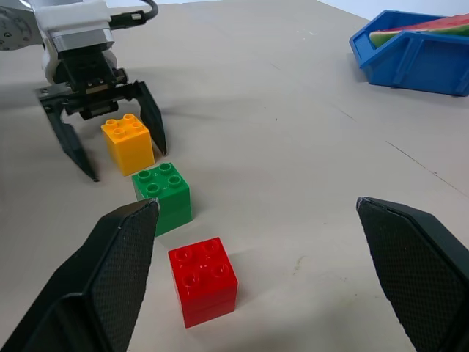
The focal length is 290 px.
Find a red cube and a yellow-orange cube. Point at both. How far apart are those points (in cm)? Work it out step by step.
Red cube: at (203, 280), depth ≈ 14.6 cm
Yellow-orange cube: at (127, 142), depth ≈ 22.8 cm
Gap across the image ≈ 10.3 cm
Depth gap = 22.8 - 14.6 = 8.2 cm
Straight-line distance = √(gap across the image² + depth gap²) = √(10.3² + 8.2²) = 13.2 cm
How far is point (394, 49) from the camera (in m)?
0.374
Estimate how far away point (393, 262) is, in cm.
7.9
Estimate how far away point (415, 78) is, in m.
0.397
